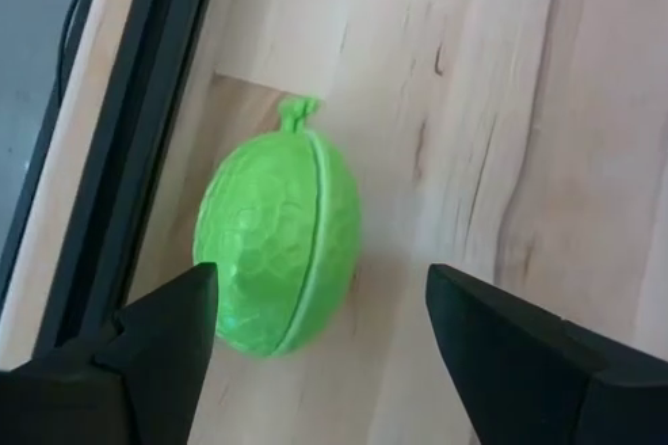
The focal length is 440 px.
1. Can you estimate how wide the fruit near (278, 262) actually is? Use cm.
Maybe 4.9 centimeters.
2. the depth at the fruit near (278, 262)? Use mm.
It's 117 millimeters away.
